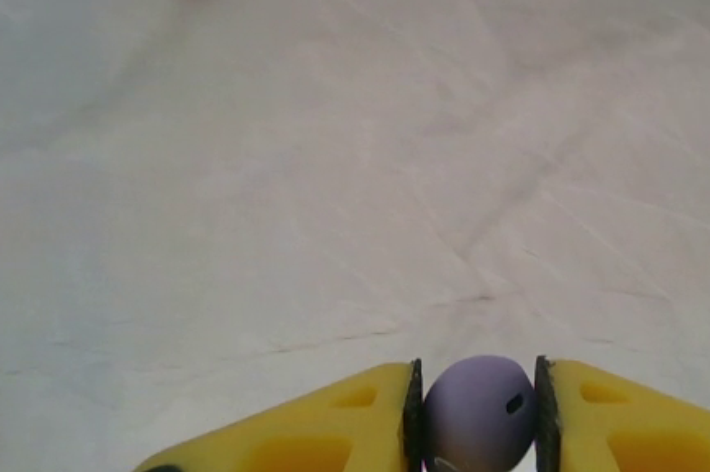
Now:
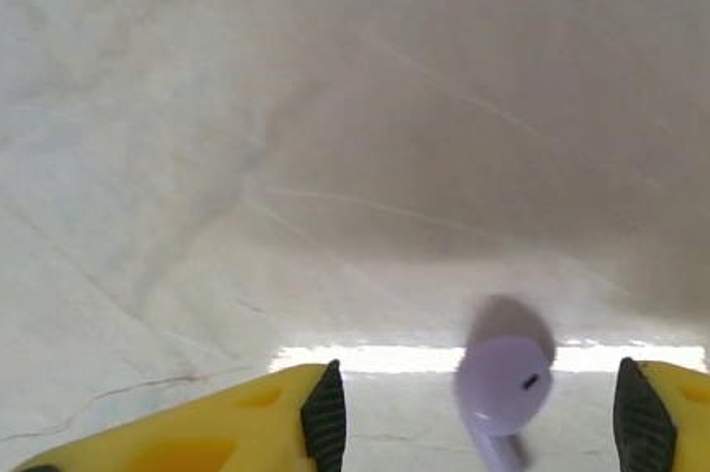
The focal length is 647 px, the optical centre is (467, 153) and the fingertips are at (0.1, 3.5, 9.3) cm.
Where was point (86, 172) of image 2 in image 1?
[453, 174]
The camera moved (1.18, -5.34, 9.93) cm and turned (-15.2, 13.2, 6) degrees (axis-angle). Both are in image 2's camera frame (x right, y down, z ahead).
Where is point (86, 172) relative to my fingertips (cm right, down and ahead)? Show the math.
In image 1: (453, 174)
Lens distortion: small
With the camera's turn undone = (453, 174) rotated by (15.2, -13.2, -6) degrees = (290, 7)
Shift in x = 290 - 86 = 204 px
Pixels from centre = 290 - 467 = -177 px
Depth = (focal length * move right - pixels from centre * move ahead) / shift = (647 * 1.18 - (-177) * 9.93) / 204 = (763.46 - (-1757.61)) / 204 = 2521.07 / 204 = 12.4 cm
Right of the camera = (x - centre x) * depth / focal length = (86 - 467) * 12.4 / 647 = -7.3 cm
Down from the camera = (y - centre y) * depth / focal length = (172 - 153) * 12.4 / 647 = 0.4 cm
From the fingertips = (right, down, depth) - fingertips = (-7.3, 0.4, 12.4) - (0.1, 3.5, 9.3) = (-7.4, -3.1, 3.1) cm
Would closing now pinch that exact spot? no
